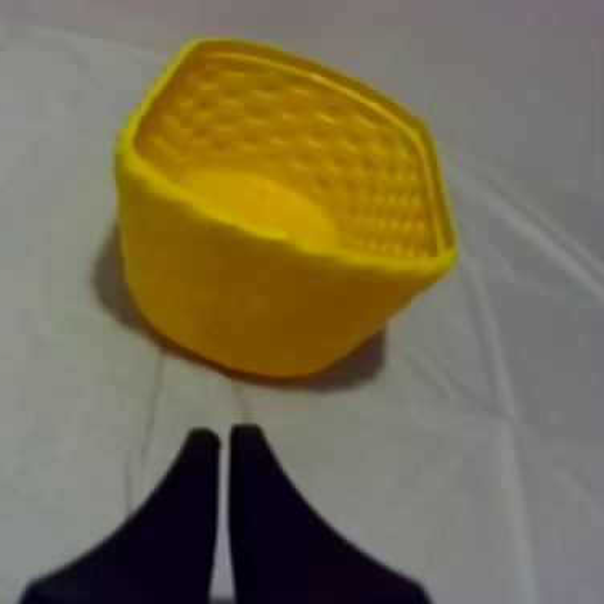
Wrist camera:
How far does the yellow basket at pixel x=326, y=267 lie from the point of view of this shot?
10.5 in.
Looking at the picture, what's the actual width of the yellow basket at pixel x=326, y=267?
6.2 in.
